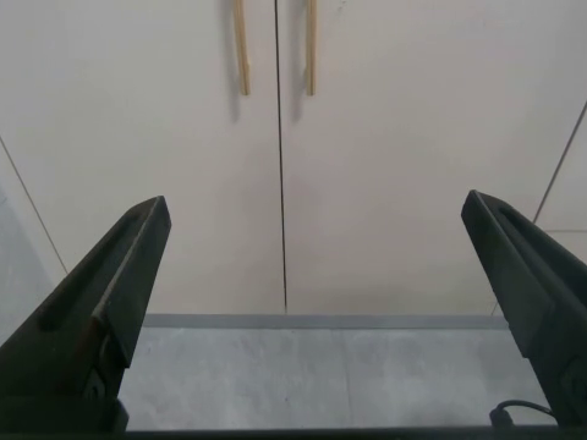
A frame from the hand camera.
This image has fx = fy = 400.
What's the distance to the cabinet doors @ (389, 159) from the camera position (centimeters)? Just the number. 58.3
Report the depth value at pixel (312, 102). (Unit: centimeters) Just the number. 53.3
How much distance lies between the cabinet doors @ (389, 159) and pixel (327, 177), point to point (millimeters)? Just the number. 95
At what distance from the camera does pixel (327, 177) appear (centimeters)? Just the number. 60.3
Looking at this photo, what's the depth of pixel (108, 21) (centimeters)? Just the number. 47.3
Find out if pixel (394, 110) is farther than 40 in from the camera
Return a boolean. false
